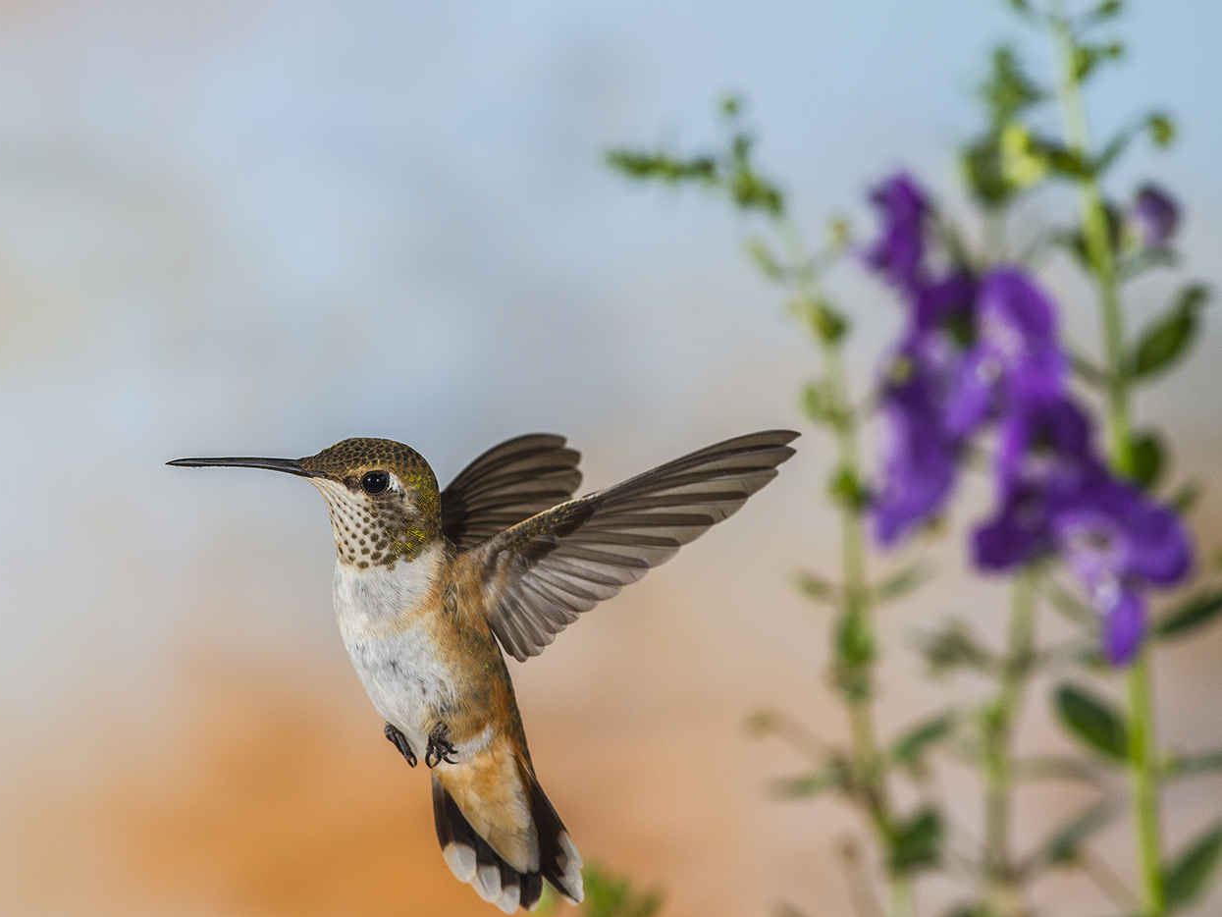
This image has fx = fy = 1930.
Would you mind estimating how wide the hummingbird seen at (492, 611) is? I'd estimate 5.5 centimetres.
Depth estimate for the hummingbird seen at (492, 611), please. Roughly 24.9 centimetres from the viewpoint.
